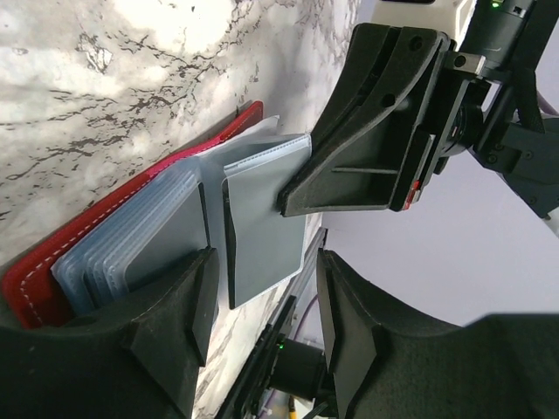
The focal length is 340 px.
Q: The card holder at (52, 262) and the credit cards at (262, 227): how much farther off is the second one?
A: The credit cards at (262, 227) is farther by 3.1 inches.
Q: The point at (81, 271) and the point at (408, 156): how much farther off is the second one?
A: The point at (408, 156) is farther by 4.2 inches.
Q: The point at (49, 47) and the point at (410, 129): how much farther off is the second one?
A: The point at (410, 129) is farther by 4.4 inches.
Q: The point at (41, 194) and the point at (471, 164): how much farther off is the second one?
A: The point at (471, 164) is farther by 18.0 inches.
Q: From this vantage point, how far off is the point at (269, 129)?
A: 7.4 inches from the camera.
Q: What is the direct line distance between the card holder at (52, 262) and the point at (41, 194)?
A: They're about 0.8 inches apart.
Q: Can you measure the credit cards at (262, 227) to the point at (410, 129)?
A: The distance is about 4.0 inches.
